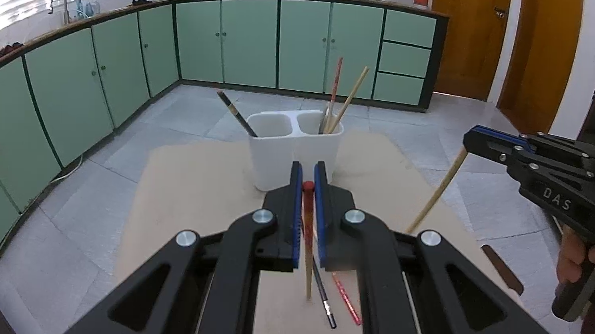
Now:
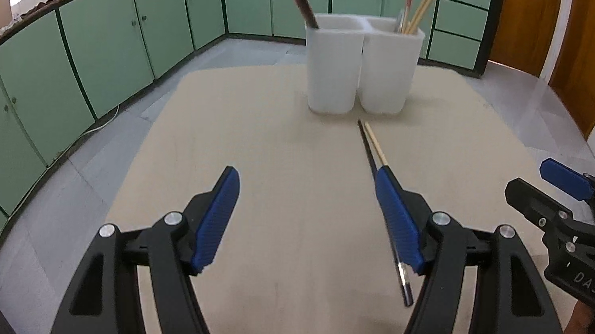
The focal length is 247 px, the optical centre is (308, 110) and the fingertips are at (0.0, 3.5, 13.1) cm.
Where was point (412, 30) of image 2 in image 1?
[335, 127]
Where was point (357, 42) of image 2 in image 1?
[288, 143]
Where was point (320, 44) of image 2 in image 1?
[258, 147]
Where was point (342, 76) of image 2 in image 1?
[275, 165]
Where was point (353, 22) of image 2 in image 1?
[284, 121]
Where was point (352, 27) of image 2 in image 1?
[282, 131]
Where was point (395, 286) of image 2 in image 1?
[323, 317]
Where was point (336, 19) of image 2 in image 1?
[271, 118]
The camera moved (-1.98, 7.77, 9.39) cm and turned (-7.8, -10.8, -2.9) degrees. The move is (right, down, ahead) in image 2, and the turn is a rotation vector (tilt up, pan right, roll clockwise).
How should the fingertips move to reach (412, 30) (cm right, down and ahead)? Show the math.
In image 1: (335, 127)
Lens distortion: too large to triangulate
Depth ≈ 29.6 cm
Right of the camera ≈ 13.9 cm
Down from the camera ≈ -10.6 cm
Offset = (right, down, depth) - fingertips = (13.9, -10.6, 29.6) - (0.0, 3.5, 13.1) = (13.9, -14.1, 16.5) cm
Between the fingers? no
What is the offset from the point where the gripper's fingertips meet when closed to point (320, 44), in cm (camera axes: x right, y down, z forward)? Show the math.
In image 1: (258, 147)
Lens distortion: small
Corrected for the turn = (258, 147) rotated by (7.8, 10.8, 2.9) degrees = (305, 111)
Disparity in y = 111 - 44 = 67 px
Pixels from centre = 111 - 110 = 1 px
Depth = (focal length · move down - pixels from centre · move ahead) / disparity = (247 · 7.77 - 1 · 9.39) / 67 = (1919.19 - 9.39) / 67 = 1909.8 / 67 = 28.5 cm
Right of the camera ≈ 1.5 cm
Down from the camera ≈ -7.8 cm
Offset = (right, down, depth) - fingertips = (1.5, -7.8, 28.5) - (0.0, 3.5, 13.1) = (1.5, -11.3, 15.4) cm
Between the fingers? no
